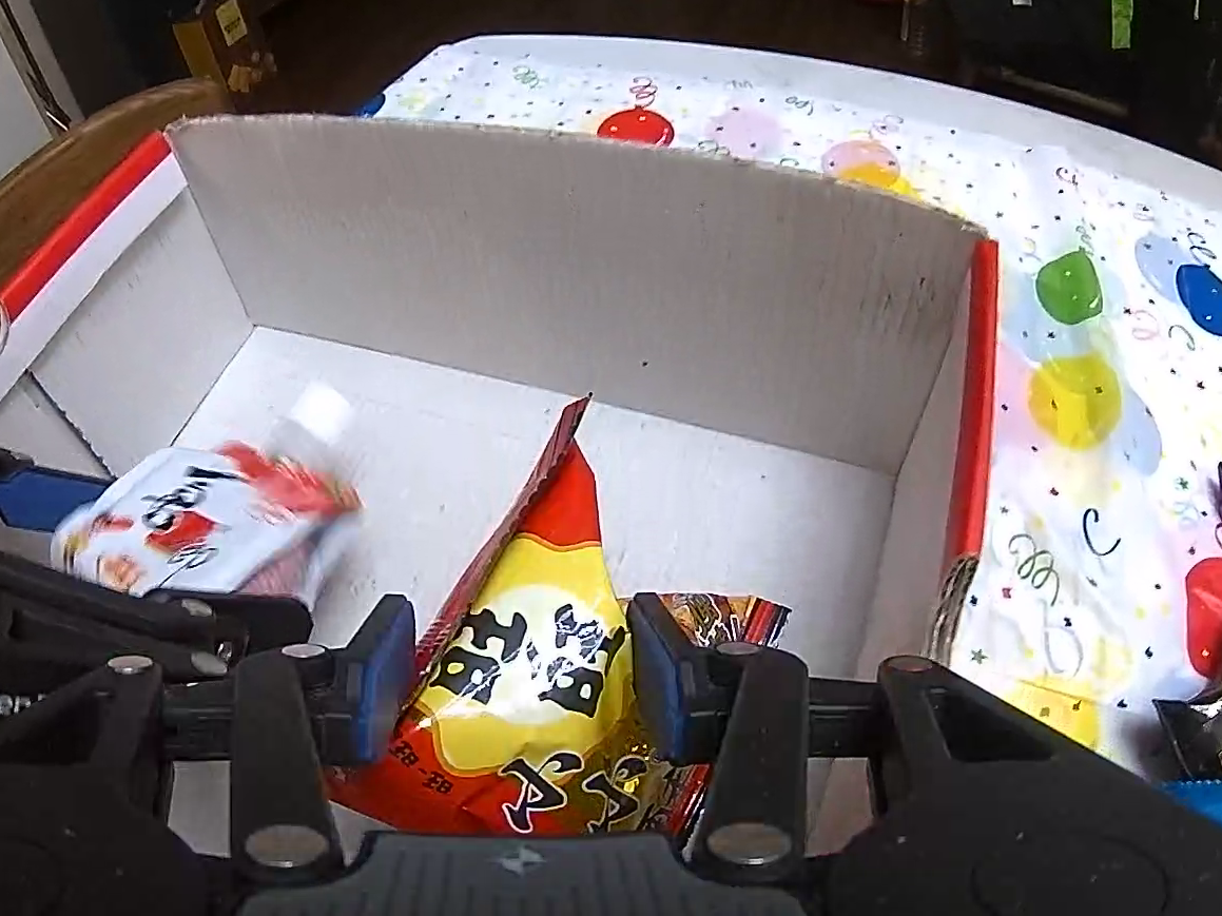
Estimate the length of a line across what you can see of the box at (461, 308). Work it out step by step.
Actual size ≈ 14.9 cm
Edges: (441, 601), (474, 129)
Size in pixels = sqrt((474 - 441)^2 + (601 - 129)^2) = 473 px
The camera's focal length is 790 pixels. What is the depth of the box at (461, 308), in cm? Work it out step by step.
Depth = focal length * actual size / size in pixels = 790 * 14.9 / 473 = 24.9 cm
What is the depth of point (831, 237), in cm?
19.5
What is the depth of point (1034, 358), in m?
0.272
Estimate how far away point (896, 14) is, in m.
1.878
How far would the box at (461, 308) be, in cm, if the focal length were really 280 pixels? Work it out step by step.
Depth = focal length * actual size / size in pixels = 280 * 14.9 / 473 = 8.8 cm
